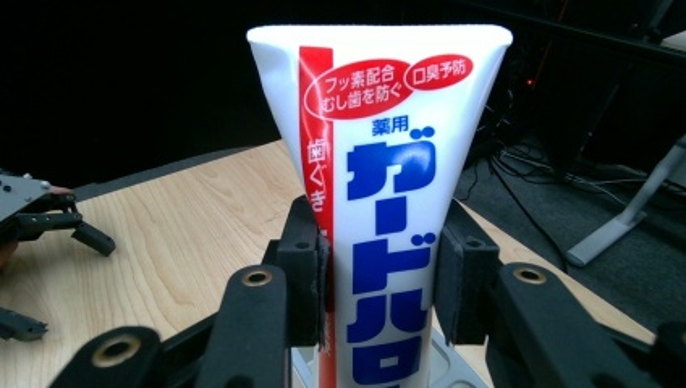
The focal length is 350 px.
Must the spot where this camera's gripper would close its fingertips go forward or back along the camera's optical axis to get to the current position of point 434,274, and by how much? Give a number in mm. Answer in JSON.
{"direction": "back", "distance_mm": 27}

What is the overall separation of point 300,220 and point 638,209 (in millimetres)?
1710

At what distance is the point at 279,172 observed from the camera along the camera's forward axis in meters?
0.506

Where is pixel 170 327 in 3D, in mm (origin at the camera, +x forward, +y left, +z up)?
(315, 154, -120)

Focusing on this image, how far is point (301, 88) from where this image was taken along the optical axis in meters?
0.070

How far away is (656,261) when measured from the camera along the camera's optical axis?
1.310 metres

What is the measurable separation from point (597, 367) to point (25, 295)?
1.472 ft

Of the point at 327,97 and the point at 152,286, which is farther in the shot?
the point at 152,286

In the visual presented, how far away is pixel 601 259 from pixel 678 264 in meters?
0.285

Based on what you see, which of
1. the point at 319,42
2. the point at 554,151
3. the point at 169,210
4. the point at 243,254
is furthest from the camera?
the point at 554,151

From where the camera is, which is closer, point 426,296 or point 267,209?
point 426,296

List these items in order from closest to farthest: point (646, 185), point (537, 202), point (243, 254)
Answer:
point (243, 254) < point (646, 185) < point (537, 202)

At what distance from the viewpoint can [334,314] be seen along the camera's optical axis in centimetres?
8.5

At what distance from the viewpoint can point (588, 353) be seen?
50 millimetres

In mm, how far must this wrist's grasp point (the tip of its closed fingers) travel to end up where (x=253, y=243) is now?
310

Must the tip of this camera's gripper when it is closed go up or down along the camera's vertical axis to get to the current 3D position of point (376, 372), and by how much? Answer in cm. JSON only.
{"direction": "down", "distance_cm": 3.9}

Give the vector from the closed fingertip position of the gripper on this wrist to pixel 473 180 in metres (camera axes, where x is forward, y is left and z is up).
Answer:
(1.561, -0.614, 0.071)

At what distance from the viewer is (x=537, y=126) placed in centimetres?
186.1

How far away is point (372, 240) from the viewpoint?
0.080 metres

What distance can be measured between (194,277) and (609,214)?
1.750 m

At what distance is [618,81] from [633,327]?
156.4cm

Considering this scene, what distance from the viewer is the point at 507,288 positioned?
0.064 metres

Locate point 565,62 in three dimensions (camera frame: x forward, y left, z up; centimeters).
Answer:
(165.7, -105.9, 62.5)

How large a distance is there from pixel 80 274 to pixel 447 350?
0.362m

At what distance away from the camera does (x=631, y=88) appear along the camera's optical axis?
5.109ft

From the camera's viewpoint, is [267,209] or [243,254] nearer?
[243,254]

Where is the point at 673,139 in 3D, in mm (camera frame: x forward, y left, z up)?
(1574, -1492, 243)
